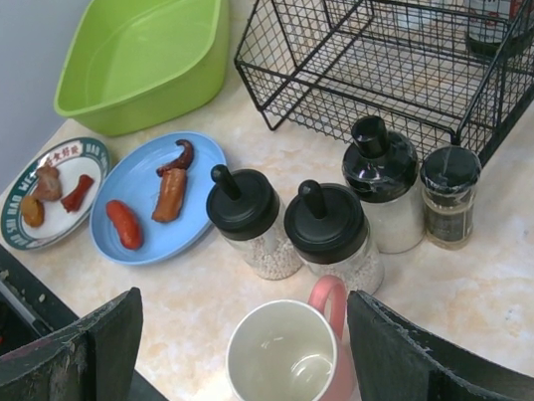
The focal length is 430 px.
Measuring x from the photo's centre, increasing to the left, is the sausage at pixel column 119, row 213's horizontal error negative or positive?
positive
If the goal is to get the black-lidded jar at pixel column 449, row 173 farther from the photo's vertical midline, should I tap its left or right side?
left
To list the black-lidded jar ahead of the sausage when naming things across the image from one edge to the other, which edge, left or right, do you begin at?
right
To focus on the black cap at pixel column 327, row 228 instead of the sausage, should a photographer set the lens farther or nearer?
nearer
